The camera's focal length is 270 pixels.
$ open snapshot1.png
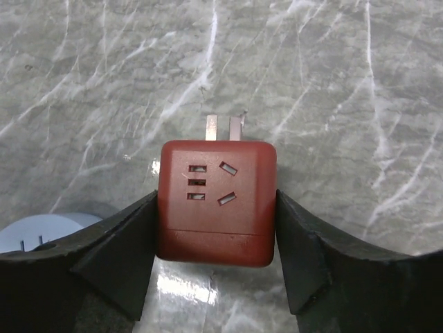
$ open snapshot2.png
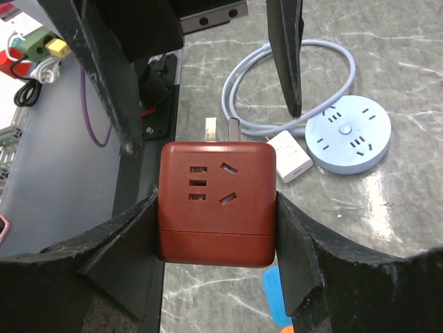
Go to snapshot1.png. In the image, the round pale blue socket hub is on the left.
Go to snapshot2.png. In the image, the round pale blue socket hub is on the right.
